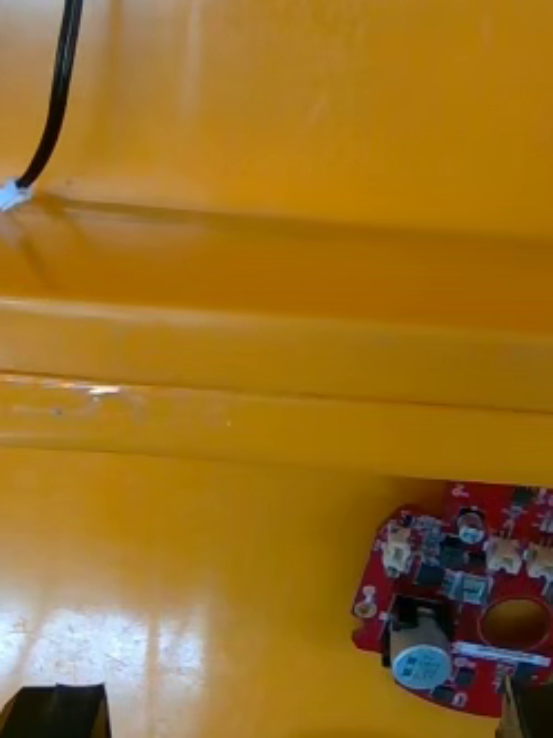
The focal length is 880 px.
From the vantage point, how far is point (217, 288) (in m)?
0.170

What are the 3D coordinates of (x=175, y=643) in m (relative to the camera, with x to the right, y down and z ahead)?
(-0.029, 0.078, 0.259)

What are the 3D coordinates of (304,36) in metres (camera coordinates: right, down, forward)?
(0.007, -0.078, 0.200)

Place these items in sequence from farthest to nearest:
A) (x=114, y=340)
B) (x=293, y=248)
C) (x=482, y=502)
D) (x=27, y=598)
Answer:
(x=27, y=598)
(x=482, y=502)
(x=293, y=248)
(x=114, y=340)

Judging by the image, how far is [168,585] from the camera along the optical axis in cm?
25.2

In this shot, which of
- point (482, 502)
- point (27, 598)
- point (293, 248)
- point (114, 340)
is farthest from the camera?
point (27, 598)

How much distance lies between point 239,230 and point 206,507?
3.13 inches

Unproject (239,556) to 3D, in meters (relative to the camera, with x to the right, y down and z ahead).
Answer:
(-0.010, 0.051, 0.249)

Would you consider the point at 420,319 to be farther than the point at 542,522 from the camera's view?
No

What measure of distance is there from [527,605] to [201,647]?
93 mm

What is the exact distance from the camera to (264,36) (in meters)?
0.201

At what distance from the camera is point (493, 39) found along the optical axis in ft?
0.655

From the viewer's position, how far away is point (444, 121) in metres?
0.207

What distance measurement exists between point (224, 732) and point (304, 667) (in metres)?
0.033

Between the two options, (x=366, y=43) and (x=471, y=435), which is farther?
(x=366, y=43)

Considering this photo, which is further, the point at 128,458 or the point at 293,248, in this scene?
the point at 128,458

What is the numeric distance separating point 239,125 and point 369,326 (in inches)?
2.98

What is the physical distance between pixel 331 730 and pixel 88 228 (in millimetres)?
168

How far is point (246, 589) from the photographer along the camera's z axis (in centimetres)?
25.3

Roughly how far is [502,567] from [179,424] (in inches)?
4.34

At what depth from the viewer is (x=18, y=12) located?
20.0 cm

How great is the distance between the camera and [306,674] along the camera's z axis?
0.862ft

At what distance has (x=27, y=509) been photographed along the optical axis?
24.5 centimetres
